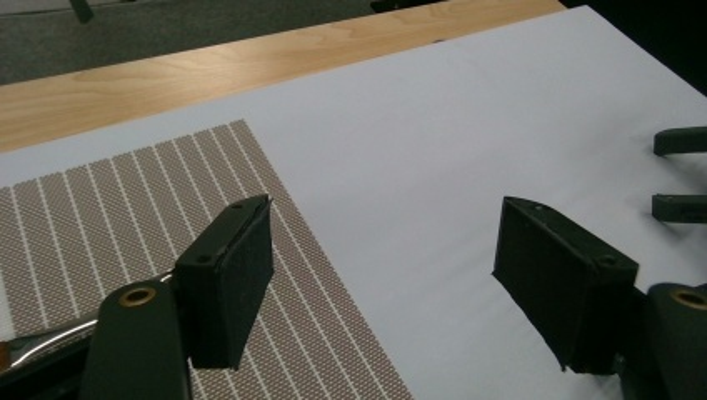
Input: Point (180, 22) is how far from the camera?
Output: 129.0 cm
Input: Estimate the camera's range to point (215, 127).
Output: 25.1 cm
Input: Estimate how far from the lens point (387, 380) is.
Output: 19.0 cm
